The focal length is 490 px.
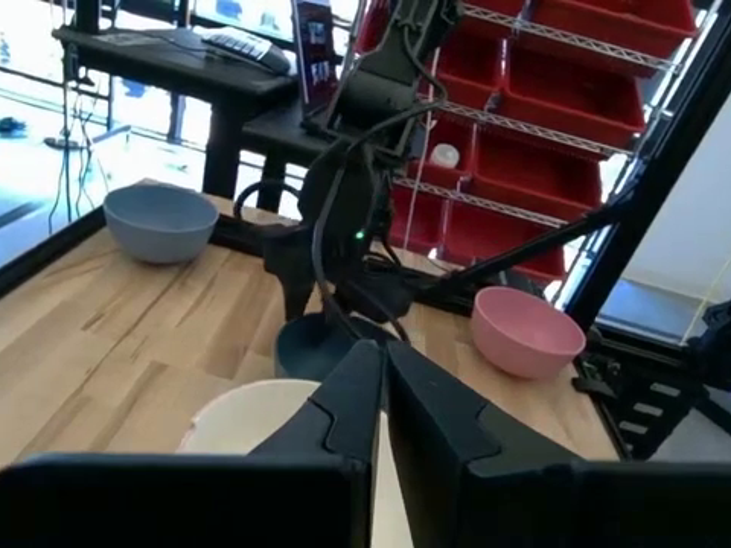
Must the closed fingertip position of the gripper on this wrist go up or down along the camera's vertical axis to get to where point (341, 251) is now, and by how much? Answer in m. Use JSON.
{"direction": "up", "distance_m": 0.040}

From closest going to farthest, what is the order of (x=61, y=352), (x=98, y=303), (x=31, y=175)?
(x=61, y=352) < (x=98, y=303) < (x=31, y=175)

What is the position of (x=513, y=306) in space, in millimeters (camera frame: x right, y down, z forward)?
(214, 48, 730)

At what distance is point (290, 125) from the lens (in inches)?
43.46

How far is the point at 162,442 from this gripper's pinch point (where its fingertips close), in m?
0.38

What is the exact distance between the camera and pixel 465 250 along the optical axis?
223.7 centimetres

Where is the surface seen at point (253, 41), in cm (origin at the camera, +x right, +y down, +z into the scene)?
(-28.7, -59.2, 124.0)

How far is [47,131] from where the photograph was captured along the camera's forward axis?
311.4 centimetres

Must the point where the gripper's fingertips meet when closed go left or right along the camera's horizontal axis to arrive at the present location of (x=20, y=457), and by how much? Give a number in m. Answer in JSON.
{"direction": "left", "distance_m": 0.276}

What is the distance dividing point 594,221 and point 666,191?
0.09 m

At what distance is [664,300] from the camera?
10.689ft

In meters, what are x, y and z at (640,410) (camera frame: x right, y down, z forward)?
(0.450, 0.224, 0.835)

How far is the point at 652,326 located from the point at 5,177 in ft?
12.11

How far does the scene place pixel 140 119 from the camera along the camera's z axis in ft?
11.12

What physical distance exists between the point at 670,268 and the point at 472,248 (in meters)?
1.58

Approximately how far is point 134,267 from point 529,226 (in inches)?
77.62

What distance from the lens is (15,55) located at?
3080 mm

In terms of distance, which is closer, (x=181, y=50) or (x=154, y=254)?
(x=154, y=254)

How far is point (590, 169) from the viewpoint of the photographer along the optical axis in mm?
2313

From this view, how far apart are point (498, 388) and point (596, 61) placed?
6.109 feet

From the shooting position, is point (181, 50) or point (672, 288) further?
point (672, 288)

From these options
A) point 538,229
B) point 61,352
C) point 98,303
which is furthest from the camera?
point 538,229

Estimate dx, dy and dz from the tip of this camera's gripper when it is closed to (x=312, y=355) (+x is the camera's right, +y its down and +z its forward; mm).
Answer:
(-55, 60, 375)

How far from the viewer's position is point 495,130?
7.006 ft

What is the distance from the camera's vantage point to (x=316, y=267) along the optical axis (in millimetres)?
434

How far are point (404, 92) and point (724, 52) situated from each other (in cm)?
42.6

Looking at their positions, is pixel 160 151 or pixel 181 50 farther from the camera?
pixel 160 151
